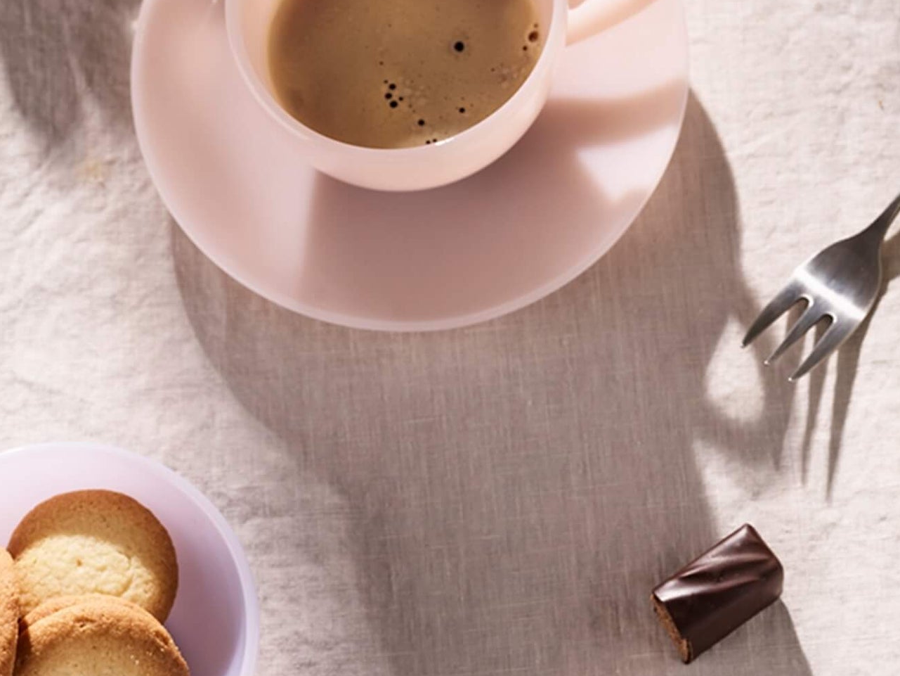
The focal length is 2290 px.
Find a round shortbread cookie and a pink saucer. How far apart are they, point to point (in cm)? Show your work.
Round shortbread cookie: pixel (95, 551), depth ≈ 57.9 cm
Pink saucer: pixel (428, 226), depth ≈ 60.7 cm
Gap across the image ≈ 11.7 cm
Depth gap = 60.7 − 57.9 = 2.8 cm
Distance = √(gap across the image² + depth gap²) = √(11.7² + 2.8²) = 12.0 cm
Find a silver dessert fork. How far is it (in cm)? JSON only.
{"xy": [856, 256], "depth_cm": 62.3}
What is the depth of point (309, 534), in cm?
61.8
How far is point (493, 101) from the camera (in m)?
0.596
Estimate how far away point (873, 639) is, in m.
0.613
